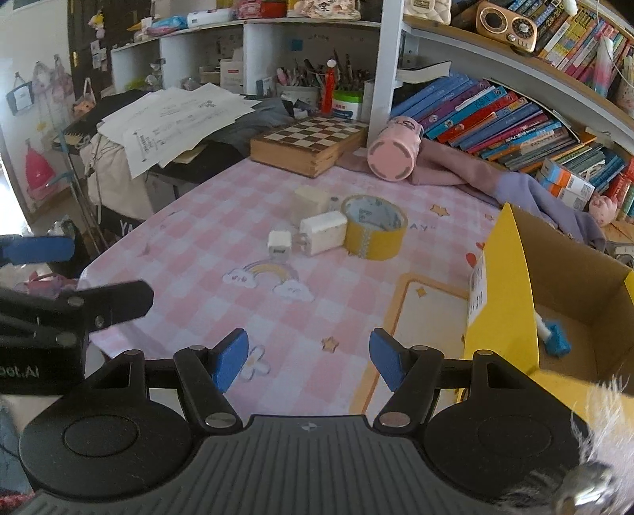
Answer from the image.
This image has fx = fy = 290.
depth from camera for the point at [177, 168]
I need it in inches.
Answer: Looks like 21.5 inches.
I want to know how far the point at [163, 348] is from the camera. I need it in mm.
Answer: Estimated at 258 millimetres.
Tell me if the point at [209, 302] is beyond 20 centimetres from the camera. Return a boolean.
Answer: true
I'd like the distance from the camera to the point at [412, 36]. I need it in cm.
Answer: Close to 62.9 centimetres.
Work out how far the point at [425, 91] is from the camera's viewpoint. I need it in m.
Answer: 0.578 metres, roughly.
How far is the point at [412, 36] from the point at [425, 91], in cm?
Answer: It comes to 25.5 centimetres.
